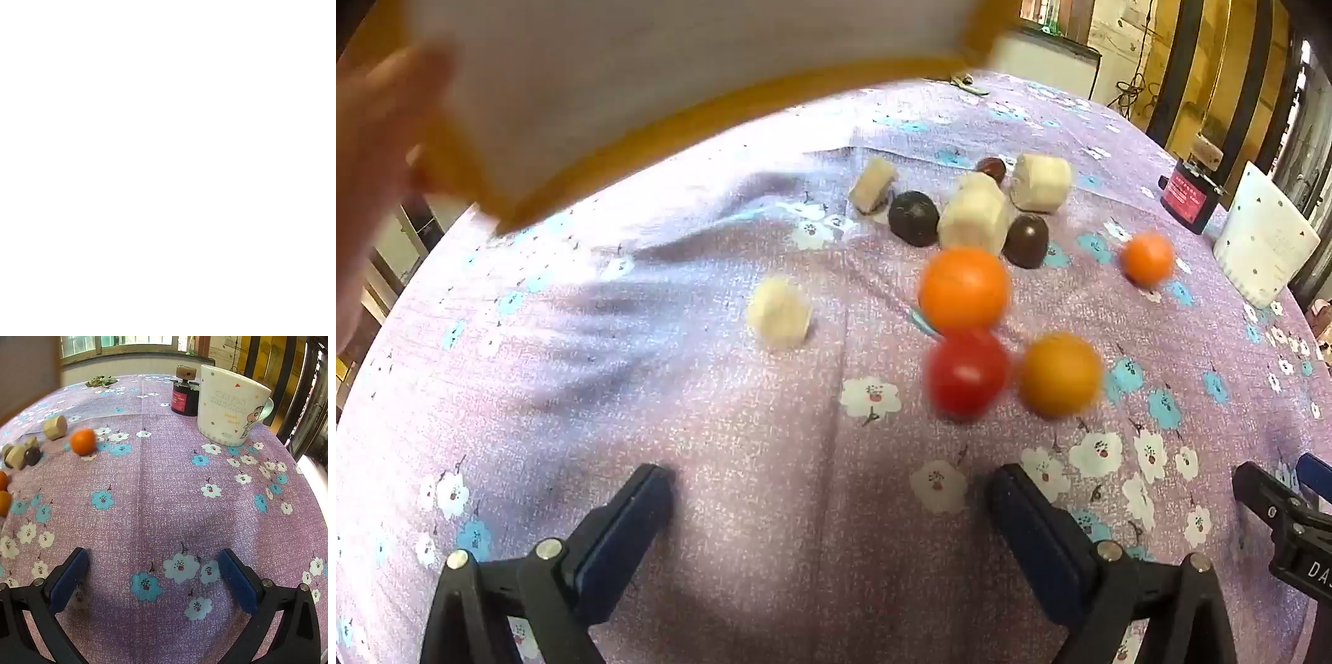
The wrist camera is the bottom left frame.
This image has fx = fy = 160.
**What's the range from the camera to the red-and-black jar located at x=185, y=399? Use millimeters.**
The red-and-black jar located at x=185, y=399 sits 219 mm from the camera.

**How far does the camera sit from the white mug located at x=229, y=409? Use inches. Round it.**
The distance between the lens and the white mug located at x=229, y=409 is 6 in.

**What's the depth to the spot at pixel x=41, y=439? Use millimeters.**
Along the camera's viewing axis, the spot at pixel x=41, y=439 is 190 mm out.

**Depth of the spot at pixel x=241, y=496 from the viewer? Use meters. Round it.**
The camera sees the spot at pixel x=241, y=496 at a depth of 0.15 m.

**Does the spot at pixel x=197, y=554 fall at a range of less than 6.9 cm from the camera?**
No

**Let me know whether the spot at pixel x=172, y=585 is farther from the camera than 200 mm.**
No

